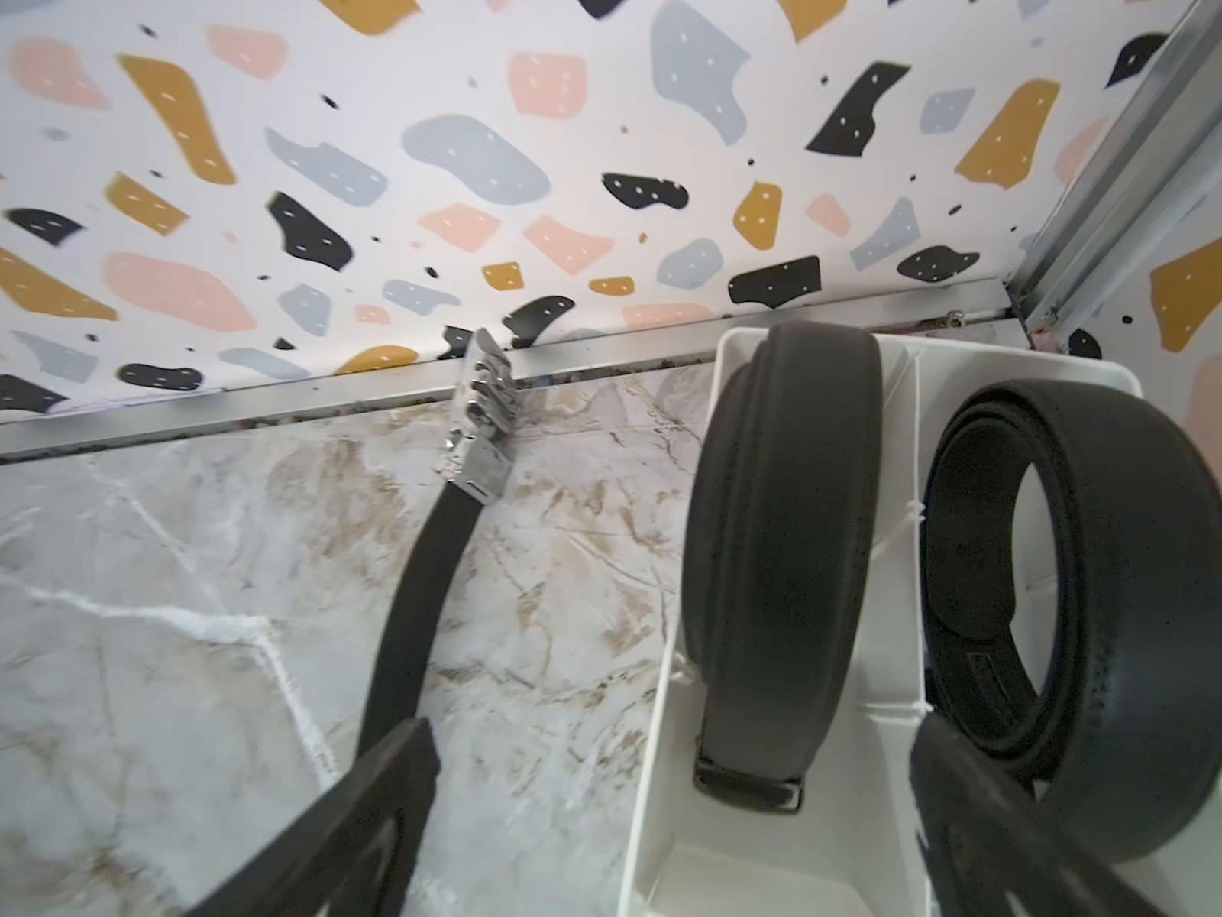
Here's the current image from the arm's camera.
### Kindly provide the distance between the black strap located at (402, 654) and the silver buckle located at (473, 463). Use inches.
3.3 inches

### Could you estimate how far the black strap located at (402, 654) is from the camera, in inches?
8.9 inches

